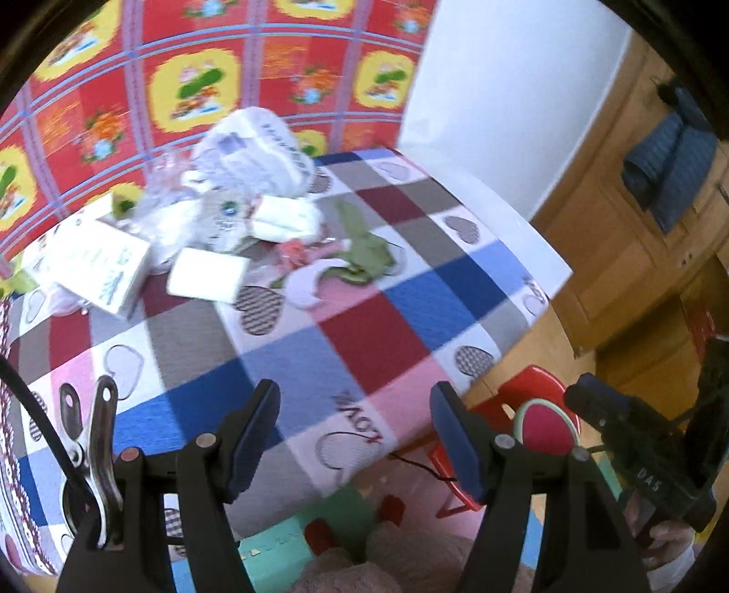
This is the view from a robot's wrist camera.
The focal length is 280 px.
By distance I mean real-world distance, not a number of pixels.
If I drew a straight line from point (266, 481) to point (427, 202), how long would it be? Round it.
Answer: 39 centimeters
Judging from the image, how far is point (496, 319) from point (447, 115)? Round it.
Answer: 46 centimeters
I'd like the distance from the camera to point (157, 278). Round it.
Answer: 24 centimeters
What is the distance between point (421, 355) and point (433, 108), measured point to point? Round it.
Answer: 49 centimeters
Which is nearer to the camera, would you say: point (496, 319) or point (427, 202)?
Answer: point (496, 319)
